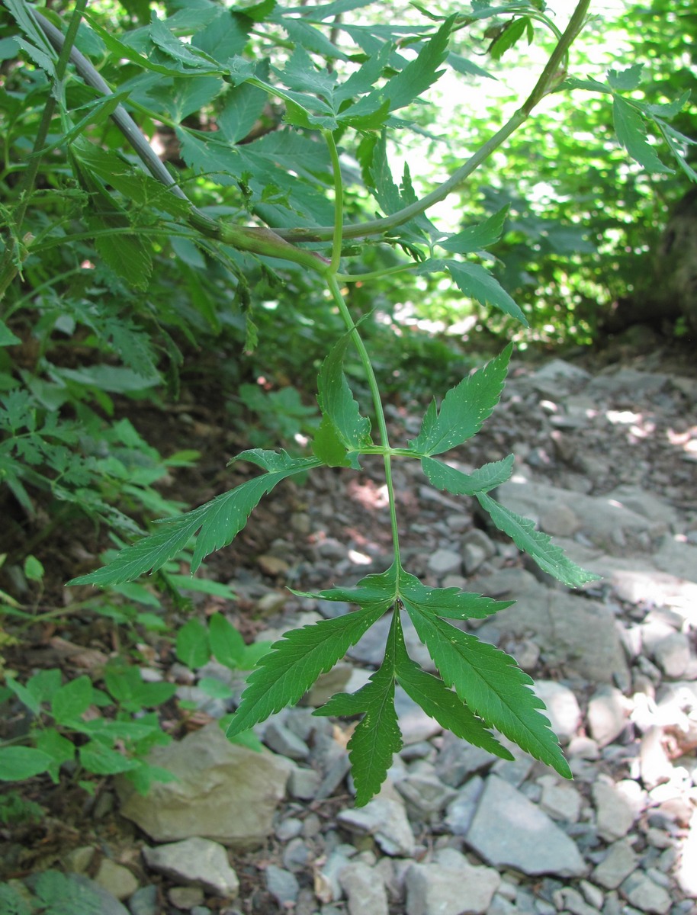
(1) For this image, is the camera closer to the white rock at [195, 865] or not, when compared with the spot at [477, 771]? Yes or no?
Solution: yes
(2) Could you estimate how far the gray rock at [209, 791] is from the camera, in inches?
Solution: 52.3 in
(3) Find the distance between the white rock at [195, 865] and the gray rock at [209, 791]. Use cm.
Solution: 9.6 cm
